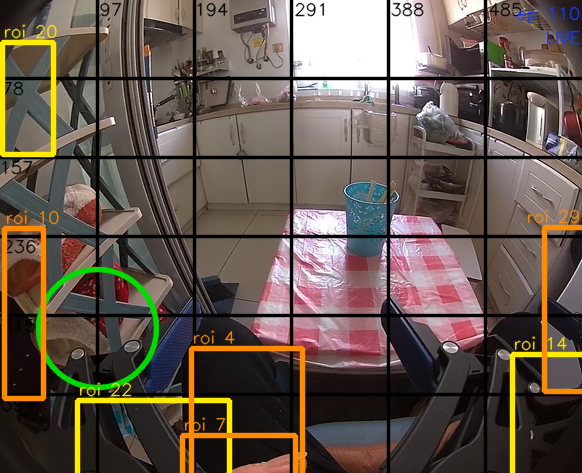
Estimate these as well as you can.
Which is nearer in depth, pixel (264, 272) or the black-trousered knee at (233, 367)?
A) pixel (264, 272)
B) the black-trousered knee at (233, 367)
B

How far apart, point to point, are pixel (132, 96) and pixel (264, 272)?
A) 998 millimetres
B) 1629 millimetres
A

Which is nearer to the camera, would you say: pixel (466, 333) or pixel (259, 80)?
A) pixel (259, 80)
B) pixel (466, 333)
B

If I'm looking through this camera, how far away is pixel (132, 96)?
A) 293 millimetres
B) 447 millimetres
A

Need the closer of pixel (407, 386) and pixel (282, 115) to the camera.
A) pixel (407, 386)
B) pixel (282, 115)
A

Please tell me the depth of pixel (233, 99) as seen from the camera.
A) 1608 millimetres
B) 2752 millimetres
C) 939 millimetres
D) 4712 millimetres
A

